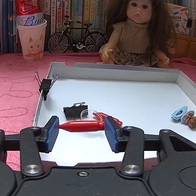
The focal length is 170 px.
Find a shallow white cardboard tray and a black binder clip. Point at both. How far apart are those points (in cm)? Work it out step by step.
Shallow white cardboard tray: pixel (116, 70), depth ≈ 34.9 cm
Black binder clip: pixel (75, 110), depth ≈ 23.8 cm
Gap across the image ≈ 10.1 cm
Depth gap = 34.9 − 23.8 = 11.1 cm
Total distance = √(gap across the image² + depth gap²) = √(10.1² + 11.1²) = 15.0 cm
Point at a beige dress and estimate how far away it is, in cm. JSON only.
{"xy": [138, 27], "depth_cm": 39.7}
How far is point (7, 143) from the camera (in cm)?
8.9
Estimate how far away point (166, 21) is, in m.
0.37
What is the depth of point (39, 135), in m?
0.10
